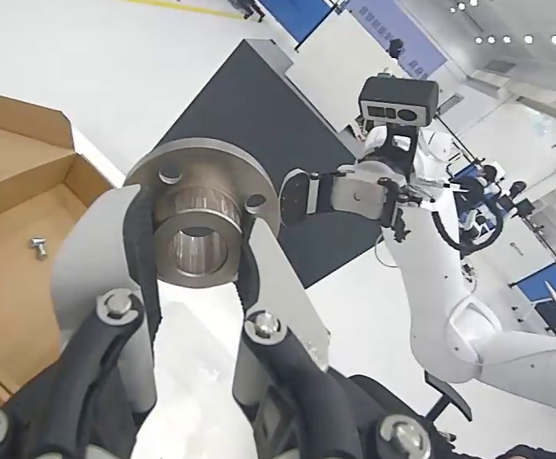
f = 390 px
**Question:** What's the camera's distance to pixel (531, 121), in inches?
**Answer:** Around 268 in.

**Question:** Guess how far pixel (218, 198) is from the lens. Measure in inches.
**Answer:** 5 in.

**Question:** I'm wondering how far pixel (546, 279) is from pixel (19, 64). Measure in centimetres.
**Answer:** Close to 750 cm.

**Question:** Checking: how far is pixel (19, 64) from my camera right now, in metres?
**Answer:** 1.72 m.

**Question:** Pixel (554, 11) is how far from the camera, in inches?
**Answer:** Estimated at 265 in.

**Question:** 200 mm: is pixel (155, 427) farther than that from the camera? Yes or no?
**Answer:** yes

